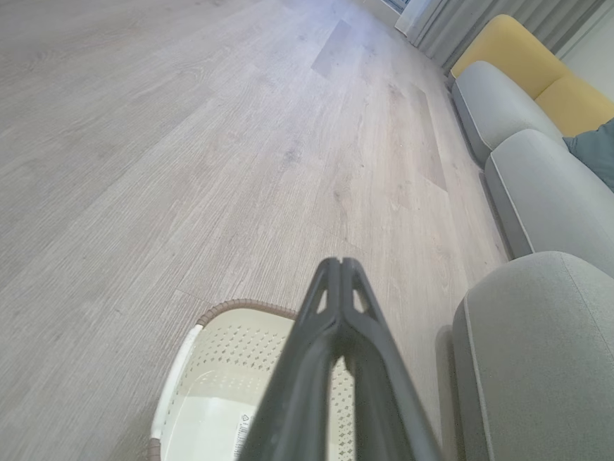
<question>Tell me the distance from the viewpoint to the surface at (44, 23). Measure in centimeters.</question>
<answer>About 82.8 centimeters.</answer>
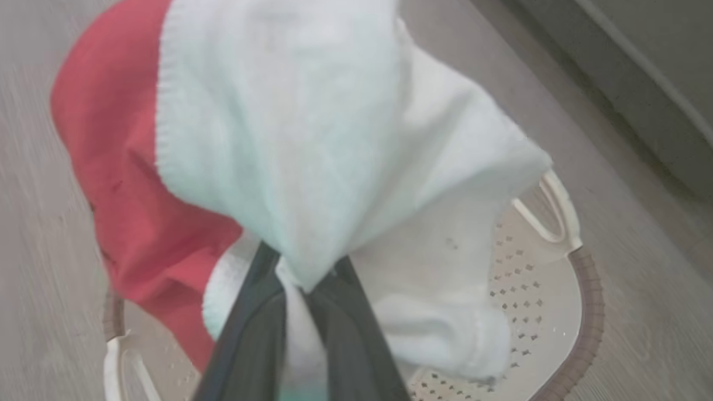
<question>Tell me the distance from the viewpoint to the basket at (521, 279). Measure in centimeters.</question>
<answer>About 30.7 centimeters.</answer>
